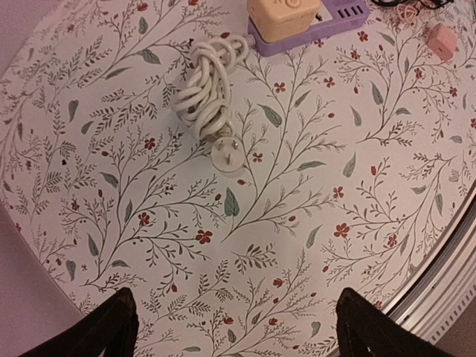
If the purple power strip had been mistakenly moved to exactly where the pink block seen at (439,39) is, which way would it need to go back in the image, left or right? Left.
A lid slides in horizontally and hides the beige cube plug only after hiding the pink block seen at (439,39). From which side of the image does it enter: left or right? Right.
In a selfie-style mirrored version of this photo, is the purple power strip on the right side? No.
